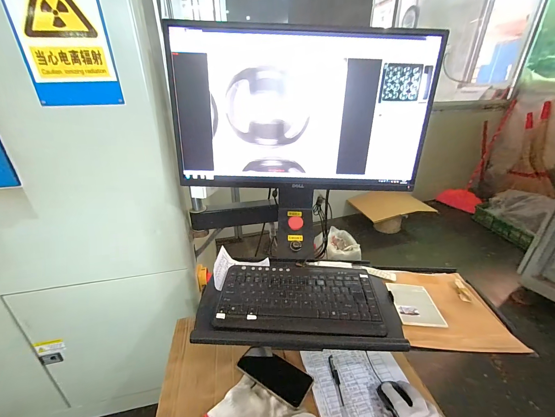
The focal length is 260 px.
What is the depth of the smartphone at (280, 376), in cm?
57.8
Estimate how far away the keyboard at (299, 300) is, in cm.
52.5
